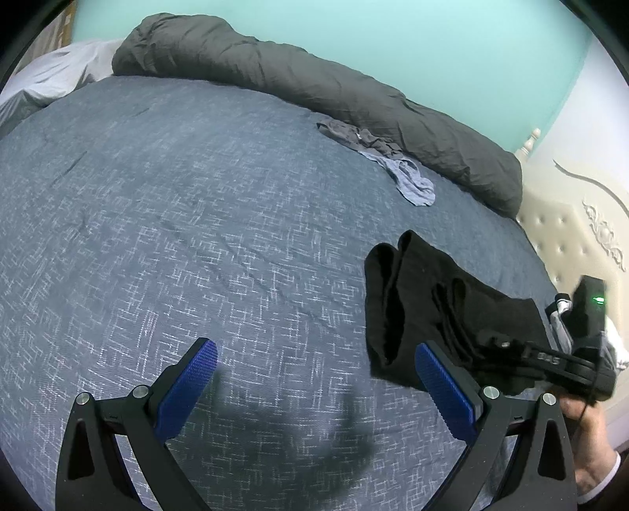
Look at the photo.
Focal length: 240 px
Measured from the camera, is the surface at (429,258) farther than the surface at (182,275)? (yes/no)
yes
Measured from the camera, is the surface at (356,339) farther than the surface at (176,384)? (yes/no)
yes
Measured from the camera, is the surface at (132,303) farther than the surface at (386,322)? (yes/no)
no
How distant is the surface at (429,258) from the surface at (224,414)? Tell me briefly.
It comes to 10.6 inches.
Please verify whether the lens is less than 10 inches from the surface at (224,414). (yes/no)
yes
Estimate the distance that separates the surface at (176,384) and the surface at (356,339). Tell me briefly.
It comes to 7.0 inches.
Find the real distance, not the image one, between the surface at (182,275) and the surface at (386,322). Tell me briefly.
They're about 8.0 inches apart.
